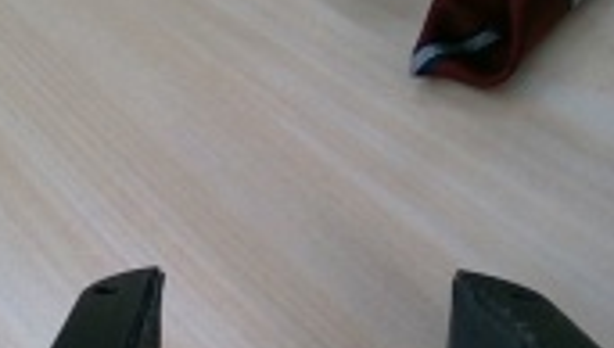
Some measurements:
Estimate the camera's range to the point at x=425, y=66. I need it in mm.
174 mm

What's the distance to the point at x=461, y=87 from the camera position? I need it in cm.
17.9 cm

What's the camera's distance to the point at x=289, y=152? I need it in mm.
182 mm

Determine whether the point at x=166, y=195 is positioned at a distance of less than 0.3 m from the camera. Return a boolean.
true

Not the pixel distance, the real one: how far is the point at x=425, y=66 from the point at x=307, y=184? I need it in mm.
36 mm

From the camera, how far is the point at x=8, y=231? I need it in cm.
19.2 cm

